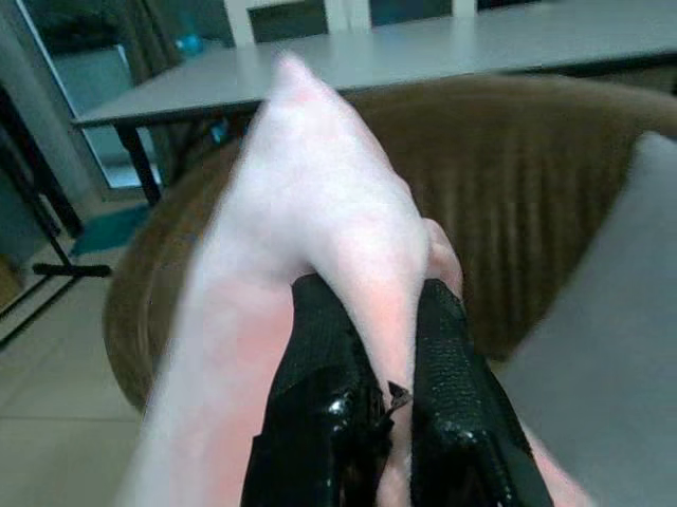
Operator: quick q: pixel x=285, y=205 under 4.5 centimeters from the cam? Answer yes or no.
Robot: no
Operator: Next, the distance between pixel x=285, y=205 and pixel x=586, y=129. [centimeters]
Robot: approximately 50.7 centimeters
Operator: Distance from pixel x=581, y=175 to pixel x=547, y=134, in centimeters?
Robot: approximately 6.3 centimeters
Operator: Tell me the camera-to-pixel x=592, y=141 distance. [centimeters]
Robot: approximately 49.2 centimeters
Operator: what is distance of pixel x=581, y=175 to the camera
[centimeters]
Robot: approximately 49.9 centimeters
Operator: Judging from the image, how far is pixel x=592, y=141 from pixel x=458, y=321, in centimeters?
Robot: approximately 52.3 centimeters
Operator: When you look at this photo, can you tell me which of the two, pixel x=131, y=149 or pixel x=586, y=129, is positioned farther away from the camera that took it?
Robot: pixel x=131, y=149
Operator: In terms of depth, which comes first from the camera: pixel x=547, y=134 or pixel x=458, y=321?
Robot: pixel x=458, y=321
